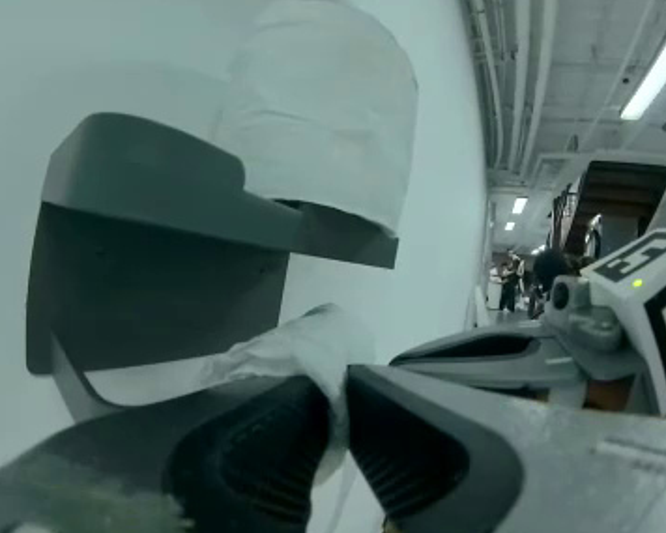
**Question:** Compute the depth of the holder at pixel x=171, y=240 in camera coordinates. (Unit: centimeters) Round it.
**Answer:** 14 cm

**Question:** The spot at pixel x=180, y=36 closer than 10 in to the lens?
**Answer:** yes

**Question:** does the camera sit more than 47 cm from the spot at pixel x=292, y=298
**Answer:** no

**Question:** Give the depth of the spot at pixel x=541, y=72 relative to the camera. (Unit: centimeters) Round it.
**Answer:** 148 cm

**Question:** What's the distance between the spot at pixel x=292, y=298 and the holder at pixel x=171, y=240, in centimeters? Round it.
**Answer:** 13 cm

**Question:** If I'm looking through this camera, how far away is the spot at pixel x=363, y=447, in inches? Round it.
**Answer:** 4 in

